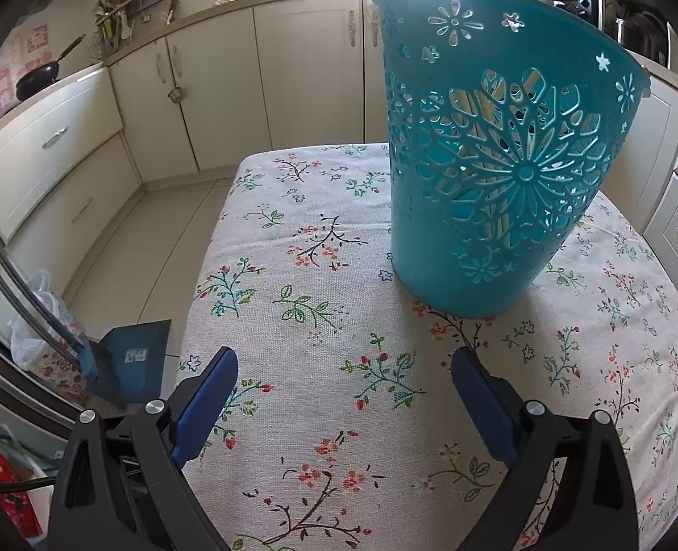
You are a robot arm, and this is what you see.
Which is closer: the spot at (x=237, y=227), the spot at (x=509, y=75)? The spot at (x=509, y=75)
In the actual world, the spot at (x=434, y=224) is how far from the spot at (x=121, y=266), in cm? 111 cm
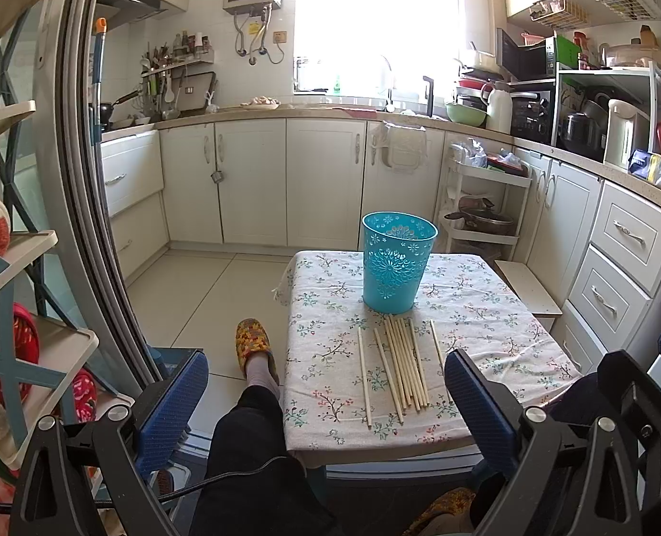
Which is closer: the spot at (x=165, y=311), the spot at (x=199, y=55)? The spot at (x=165, y=311)
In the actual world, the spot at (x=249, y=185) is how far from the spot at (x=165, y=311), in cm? 73 cm
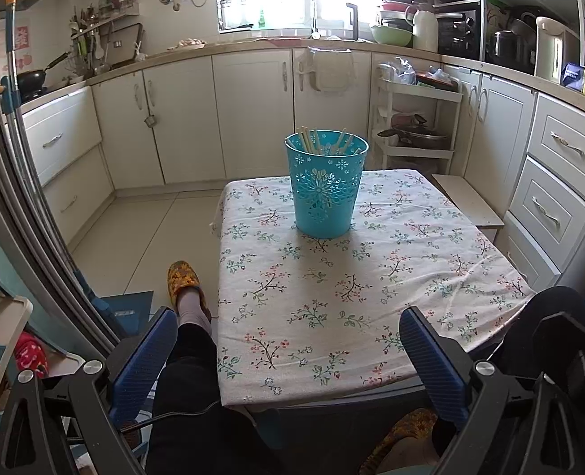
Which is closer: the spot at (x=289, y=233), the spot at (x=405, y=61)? The spot at (x=289, y=233)
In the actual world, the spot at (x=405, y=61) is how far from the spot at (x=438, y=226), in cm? 85 cm
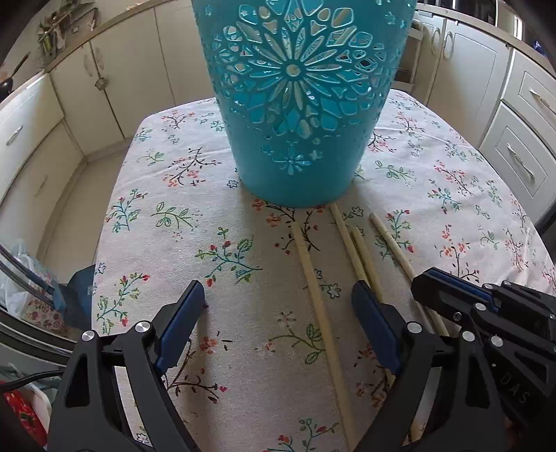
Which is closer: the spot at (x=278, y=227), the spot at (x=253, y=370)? The spot at (x=253, y=370)
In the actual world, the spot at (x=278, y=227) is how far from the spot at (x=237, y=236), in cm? 3 cm
